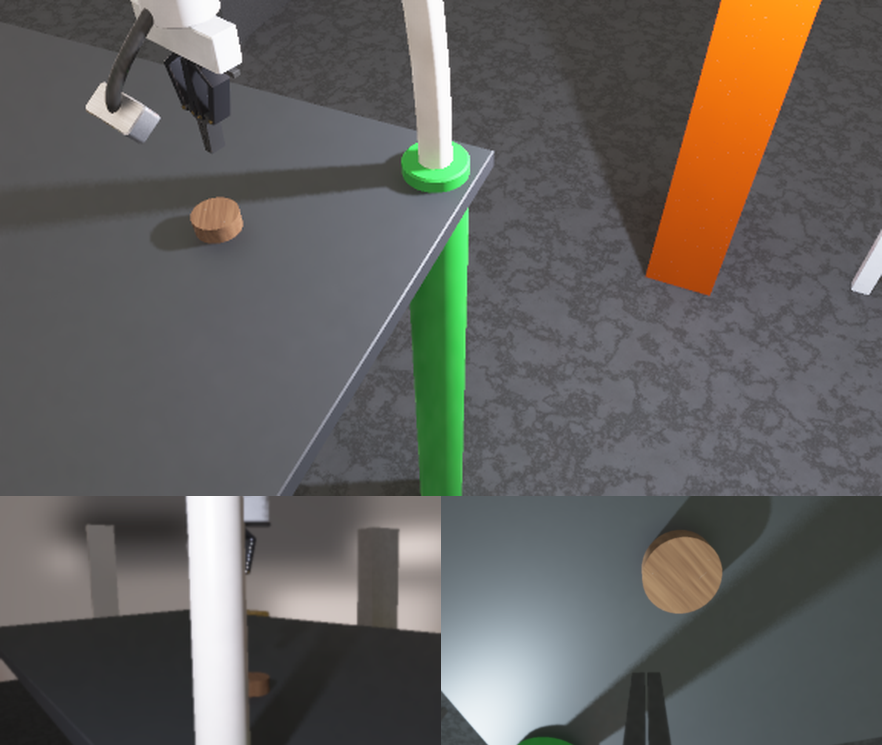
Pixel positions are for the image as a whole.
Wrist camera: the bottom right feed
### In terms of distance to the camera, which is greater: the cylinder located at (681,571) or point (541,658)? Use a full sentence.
From the camera's viewpoint, the farther of the cylinder located at (681,571) and point (541,658) is point (541,658).

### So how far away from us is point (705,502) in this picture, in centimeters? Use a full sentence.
In camera coordinates, point (705,502) has a depth of 20.3 centimeters.

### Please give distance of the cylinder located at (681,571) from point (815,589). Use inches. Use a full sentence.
Taking depth into account, the cylinder located at (681,571) and point (815,589) are 4.8 inches apart.

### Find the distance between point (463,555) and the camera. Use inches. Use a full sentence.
The camera sees point (463,555) at a depth of 8.1 inches.

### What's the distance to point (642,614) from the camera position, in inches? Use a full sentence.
Seen from the camera, point (642,614) lies at a depth of 9.6 inches.

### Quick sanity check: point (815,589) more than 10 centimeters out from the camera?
Yes.

